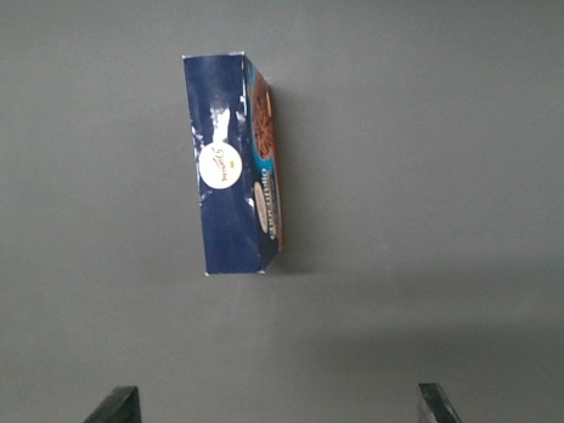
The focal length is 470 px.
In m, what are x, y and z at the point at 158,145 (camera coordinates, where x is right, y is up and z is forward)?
(-0.112, 0.060, 0.442)

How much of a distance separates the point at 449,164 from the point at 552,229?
10.9 centimetres

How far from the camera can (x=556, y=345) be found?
0.41 m

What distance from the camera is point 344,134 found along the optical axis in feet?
1.38

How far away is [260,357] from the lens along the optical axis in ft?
1.48

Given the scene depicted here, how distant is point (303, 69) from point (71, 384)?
1.247ft

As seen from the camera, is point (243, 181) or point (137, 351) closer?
point (243, 181)

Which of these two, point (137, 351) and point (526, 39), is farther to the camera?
point (137, 351)

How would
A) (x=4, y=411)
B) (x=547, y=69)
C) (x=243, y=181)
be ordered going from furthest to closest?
1. (x=4, y=411)
2. (x=547, y=69)
3. (x=243, y=181)

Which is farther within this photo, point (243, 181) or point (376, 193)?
point (376, 193)

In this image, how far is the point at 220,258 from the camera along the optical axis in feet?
1.04

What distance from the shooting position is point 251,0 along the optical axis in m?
0.42

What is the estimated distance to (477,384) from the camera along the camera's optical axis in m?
0.43

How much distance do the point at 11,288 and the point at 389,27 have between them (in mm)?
433

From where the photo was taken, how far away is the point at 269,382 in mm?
451

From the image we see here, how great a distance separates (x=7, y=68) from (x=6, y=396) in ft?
1.06

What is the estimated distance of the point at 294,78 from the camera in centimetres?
42.1

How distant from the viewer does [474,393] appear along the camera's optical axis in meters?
0.43

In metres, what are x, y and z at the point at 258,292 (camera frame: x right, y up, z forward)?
(-0.022, -0.076, 0.443)

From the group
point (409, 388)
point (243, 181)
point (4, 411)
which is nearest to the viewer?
point (243, 181)

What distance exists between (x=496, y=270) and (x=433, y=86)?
173mm

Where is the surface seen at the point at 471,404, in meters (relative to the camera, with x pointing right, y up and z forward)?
(0.180, -0.183, 0.429)

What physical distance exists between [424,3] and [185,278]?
326mm
